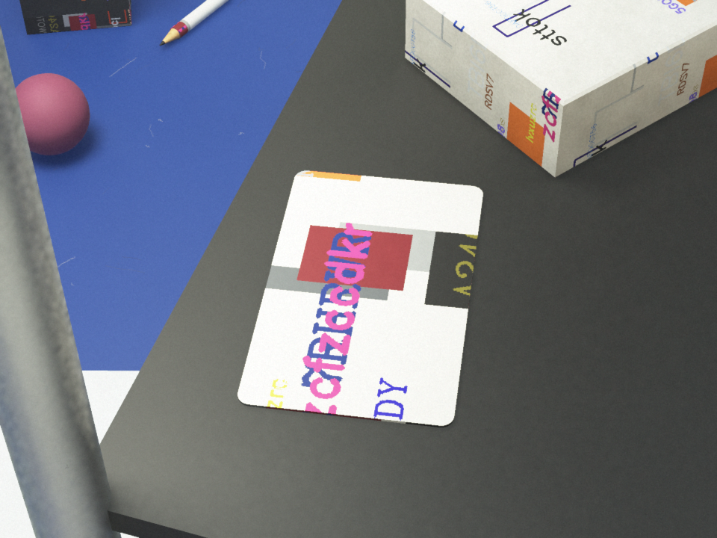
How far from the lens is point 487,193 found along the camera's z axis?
406mm

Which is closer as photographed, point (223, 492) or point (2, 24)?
point (223, 492)

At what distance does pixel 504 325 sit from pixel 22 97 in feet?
1.251

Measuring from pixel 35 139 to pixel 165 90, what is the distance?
8.5 centimetres

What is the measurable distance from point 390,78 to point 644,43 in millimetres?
80

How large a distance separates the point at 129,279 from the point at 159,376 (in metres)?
0.295

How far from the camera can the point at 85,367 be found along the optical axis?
0.615 metres

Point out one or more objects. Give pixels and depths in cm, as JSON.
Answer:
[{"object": "ball", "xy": [52, 113], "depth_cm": 68.1}]

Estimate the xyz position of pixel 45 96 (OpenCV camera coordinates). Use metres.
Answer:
(-0.149, -0.082, 0.682)

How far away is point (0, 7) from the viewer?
2.609 ft

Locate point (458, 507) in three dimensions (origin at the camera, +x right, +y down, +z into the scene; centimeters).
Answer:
(2.3, 5.5, 33.3)

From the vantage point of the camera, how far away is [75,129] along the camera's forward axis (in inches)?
27.18

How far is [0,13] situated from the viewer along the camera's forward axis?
791mm

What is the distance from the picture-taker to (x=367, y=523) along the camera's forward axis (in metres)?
0.331

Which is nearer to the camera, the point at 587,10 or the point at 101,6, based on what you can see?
the point at 587,10

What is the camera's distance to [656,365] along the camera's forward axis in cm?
36.2

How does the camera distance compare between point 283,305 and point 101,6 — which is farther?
point 101,6

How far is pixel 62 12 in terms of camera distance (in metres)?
0.769
